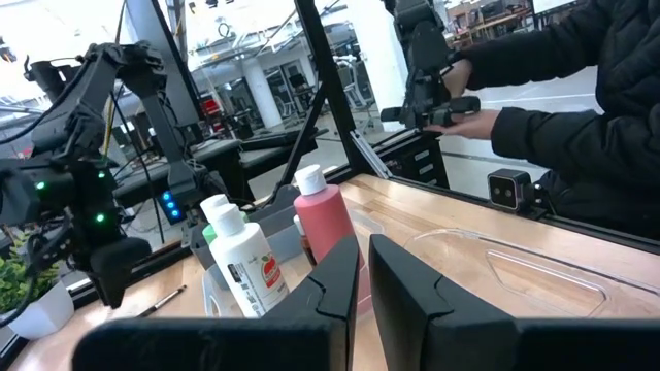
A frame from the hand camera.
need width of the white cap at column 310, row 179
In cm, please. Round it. 3 centimeters, roughly.
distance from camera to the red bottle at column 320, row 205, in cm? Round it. About 32 centimeters from the camera.
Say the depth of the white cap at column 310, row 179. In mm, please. The camera is 326 millimeters from the white cap at column 310, row 179.
